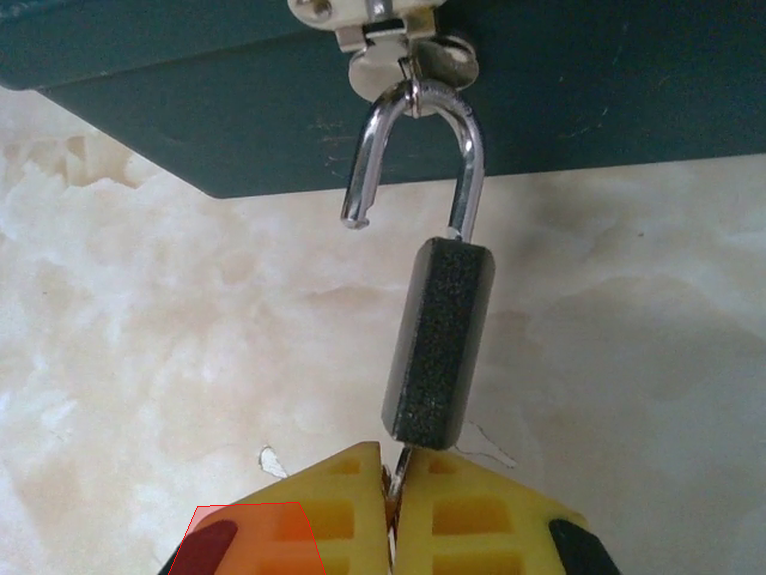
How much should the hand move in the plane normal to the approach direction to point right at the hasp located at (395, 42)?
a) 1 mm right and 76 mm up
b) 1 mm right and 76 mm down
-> a)
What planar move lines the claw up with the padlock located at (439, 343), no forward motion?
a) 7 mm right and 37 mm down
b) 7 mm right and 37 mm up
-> b)
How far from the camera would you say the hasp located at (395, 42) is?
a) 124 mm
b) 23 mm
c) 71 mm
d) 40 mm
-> c)
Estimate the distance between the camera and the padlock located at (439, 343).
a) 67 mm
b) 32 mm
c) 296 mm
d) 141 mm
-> a)
